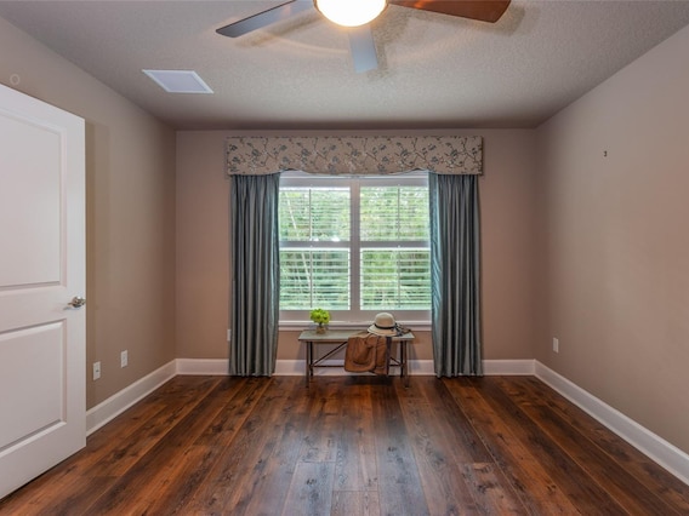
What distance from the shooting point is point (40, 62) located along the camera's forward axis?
225cm

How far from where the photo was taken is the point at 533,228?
3.64m

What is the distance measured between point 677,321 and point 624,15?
1728 millimetres

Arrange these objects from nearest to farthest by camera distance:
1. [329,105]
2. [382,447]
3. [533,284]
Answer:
[382,447] < [329,105] < [533,284]

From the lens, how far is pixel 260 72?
98.9 inches

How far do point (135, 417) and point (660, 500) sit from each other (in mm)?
3359

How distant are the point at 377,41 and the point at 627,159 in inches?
73.0

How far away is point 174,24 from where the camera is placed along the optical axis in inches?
79.6

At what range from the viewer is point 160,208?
351 centimetres

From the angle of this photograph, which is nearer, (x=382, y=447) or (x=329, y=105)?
(x=382, y=447)

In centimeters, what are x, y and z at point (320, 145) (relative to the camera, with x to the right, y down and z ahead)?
(-23, -112, 361)

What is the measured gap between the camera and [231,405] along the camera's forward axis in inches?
118

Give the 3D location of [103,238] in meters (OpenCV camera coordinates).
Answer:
(-1.80, -0.15, 2.75)

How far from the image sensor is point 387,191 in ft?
12.3

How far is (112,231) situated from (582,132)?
3813mm

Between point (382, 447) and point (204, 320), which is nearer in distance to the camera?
point (382, 447)

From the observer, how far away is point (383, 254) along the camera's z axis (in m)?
3.78

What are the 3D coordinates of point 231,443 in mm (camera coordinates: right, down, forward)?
(-741, 1221, 2385)

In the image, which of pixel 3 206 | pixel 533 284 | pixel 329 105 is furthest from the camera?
pixel 533 284

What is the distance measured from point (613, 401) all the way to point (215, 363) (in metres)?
3.47

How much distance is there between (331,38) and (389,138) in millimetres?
1553

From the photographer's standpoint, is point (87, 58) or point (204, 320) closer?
point (87, 58)

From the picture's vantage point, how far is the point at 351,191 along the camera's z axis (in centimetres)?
378
